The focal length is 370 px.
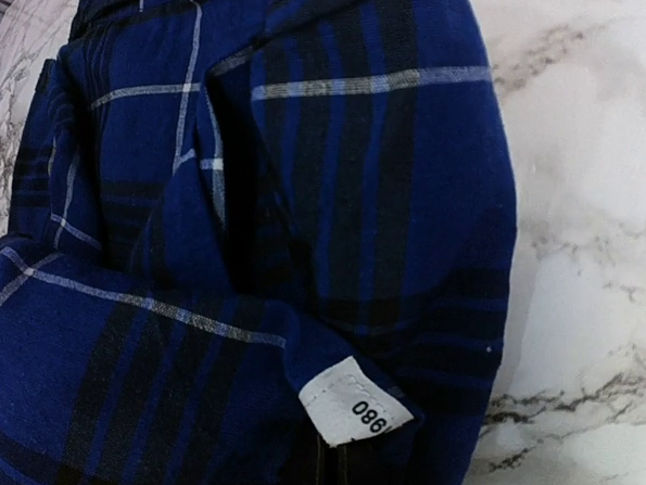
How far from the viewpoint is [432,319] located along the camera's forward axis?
0.297 ft

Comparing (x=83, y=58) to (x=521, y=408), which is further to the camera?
(x=83, y=58)

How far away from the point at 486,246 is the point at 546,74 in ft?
0.183

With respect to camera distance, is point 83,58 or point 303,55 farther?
point 83,58

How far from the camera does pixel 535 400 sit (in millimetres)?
82

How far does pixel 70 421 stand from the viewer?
0.095 meters

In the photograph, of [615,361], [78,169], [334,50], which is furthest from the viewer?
[78,169]

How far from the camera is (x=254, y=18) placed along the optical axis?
120 mm

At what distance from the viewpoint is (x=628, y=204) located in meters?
0.077

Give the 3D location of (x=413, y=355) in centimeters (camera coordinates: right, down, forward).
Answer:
(2.3, 2.9, 9.2)

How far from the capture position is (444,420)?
0.084 metres

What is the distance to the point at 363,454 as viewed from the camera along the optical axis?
0.069m

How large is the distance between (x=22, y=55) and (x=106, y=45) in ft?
0.897

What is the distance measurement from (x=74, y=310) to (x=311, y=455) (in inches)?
3.73

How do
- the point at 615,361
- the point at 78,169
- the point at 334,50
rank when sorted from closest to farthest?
the point at 615,361
the point at 334,50
the point at 78,169

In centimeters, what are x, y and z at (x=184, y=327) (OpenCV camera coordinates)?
(-4.3, 2.6, 10.8)

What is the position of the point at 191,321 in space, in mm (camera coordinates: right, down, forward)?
(-40, 24, 108)

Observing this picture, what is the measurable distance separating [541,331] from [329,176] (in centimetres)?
7.0

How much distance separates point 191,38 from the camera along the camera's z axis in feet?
0.428

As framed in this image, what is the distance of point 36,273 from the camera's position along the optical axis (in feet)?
0.379

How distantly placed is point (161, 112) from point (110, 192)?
4.1cm

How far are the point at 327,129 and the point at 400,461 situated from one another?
0.291 ft
